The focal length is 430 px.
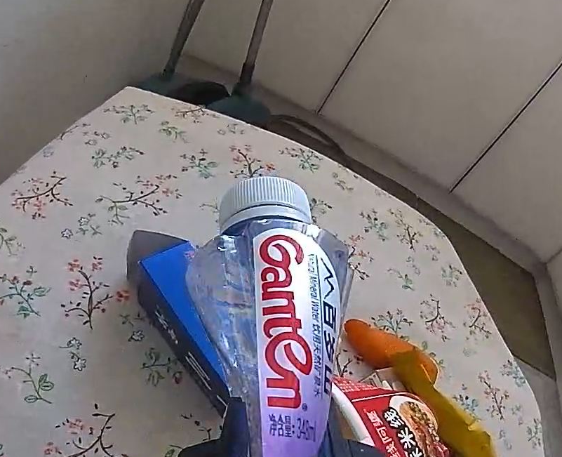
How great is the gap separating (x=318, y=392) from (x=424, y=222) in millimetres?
488

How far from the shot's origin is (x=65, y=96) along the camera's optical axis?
0.608 meters

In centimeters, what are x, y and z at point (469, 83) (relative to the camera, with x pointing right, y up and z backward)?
(42.8, 35.3, -90.2)

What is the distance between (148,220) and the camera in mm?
354

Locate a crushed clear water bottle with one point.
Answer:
[278, 353]

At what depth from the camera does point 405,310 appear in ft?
1.358

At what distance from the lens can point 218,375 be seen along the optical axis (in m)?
0.232

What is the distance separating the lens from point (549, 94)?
852 mm

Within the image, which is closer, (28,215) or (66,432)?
(66,432)

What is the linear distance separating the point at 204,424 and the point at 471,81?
36.73 inches

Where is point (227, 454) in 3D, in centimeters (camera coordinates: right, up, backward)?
(-1.2, -4.8, -8.3)

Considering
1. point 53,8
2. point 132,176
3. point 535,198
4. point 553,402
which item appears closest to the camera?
point 132,176

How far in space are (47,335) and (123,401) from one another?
0.069 metres

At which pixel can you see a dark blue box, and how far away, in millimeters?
(179, 325), 249 millimeters

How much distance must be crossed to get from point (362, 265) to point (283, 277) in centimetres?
32.6

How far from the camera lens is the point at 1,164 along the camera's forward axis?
0.511m

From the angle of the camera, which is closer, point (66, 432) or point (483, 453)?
point (66, 432)

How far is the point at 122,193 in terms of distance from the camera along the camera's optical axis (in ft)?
1.194

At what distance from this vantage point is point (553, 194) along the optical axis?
39.49 inches
